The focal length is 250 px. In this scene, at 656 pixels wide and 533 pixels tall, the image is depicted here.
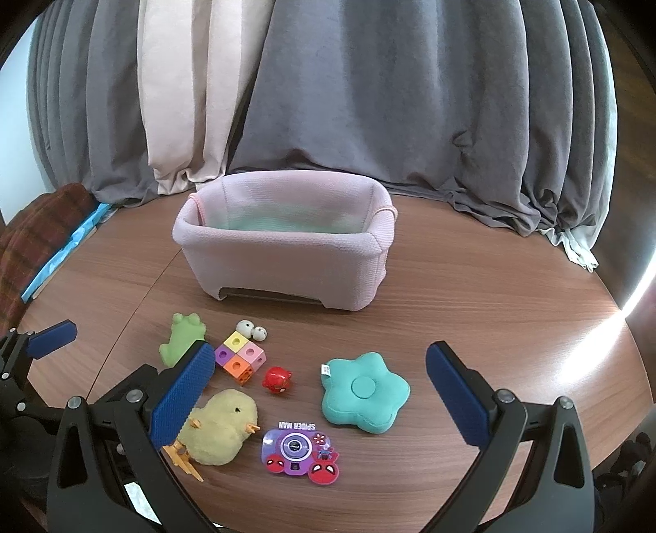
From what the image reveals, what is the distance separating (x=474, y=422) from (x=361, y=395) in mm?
140

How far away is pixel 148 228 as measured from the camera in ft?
1.447

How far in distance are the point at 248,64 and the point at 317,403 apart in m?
0.566

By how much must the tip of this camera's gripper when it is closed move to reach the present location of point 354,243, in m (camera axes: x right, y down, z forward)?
(0.026, -0.056, 0.080)

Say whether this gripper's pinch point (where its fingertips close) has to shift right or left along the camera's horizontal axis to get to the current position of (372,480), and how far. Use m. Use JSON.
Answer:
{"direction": "right", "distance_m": 0.040}

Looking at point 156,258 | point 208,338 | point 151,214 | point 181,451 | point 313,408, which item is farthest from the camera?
point 151,214

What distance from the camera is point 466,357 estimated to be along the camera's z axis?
0.766ft

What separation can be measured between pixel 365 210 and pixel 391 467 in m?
0.275

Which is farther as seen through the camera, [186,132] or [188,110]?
[186,132]

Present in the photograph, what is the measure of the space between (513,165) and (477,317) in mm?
308

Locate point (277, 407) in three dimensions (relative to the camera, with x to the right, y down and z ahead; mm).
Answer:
(-39, 127, 200)

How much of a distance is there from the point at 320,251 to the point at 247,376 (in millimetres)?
137

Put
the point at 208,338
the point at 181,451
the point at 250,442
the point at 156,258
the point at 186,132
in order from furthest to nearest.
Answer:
the point at 186,132 > the point at 156,258 > the point at 208,338 > the point at 250,442 > the point at 181,451

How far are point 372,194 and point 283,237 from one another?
0.131 meters

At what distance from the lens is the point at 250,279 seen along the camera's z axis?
0.259 m

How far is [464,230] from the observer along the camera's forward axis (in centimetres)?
43.8

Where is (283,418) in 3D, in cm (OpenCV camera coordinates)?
(-3.3, 13.4, 19.2)

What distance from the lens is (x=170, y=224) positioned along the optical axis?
0.450m

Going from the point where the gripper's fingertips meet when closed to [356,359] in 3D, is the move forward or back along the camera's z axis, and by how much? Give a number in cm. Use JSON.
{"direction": "forward", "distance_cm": 8.9}

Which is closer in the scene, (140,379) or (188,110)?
(140,379)

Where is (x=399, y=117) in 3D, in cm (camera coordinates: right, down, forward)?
(15.6, -29.9, 42.4)

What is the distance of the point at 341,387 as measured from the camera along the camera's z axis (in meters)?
0.194

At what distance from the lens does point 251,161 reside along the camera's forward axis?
0.523m

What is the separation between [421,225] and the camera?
446 millimetres

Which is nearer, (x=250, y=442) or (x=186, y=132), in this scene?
(x=250, y=442)

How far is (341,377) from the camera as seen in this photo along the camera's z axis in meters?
0.201

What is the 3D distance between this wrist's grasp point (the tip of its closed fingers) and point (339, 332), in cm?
14.3
